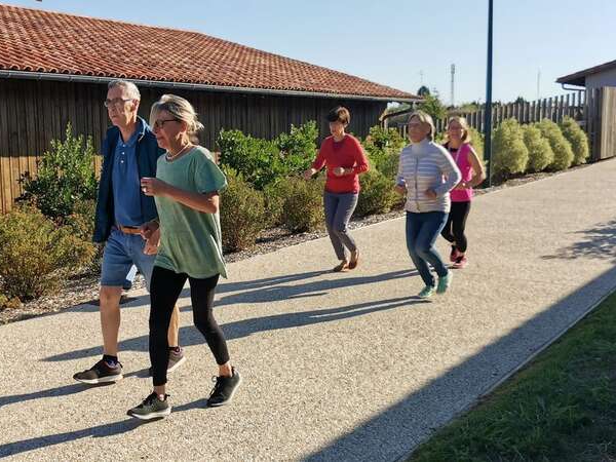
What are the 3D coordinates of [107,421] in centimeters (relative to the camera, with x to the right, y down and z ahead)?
(-109, 104, 422)

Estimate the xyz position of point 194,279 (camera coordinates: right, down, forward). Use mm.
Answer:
(-622, 267, 4230)

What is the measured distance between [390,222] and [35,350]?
711 cm

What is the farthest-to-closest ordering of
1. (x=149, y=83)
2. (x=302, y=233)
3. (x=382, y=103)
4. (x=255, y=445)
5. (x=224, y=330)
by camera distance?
(x=382, y=103) → (x=149, y=83) → (x=302, y=233) → (x=224, y=330) → (x=255, y=445)

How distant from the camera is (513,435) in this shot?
3.67 metres

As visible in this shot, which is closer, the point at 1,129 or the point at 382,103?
the point at 1,129

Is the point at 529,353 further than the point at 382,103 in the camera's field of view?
No

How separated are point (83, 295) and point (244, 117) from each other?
954 cm

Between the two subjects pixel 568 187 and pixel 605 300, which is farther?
pixel 568 187

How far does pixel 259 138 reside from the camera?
16849 millimetres

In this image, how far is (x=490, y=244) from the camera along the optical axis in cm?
966

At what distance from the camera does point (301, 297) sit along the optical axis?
713 centimetres

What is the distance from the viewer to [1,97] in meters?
11.5

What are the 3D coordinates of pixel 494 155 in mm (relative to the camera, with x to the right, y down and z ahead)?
(4579, -1854, 18814)

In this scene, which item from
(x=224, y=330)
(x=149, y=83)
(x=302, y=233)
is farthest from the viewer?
(x=149, y=83)

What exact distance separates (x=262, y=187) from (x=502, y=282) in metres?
5.77

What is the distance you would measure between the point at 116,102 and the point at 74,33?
12844 mm

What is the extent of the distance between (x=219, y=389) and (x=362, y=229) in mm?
6939

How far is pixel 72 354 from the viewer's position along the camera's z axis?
551cm

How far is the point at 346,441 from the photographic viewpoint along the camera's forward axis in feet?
12.8

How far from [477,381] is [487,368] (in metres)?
0.28

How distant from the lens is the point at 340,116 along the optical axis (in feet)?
25.2

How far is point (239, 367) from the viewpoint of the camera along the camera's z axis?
513 centimetres
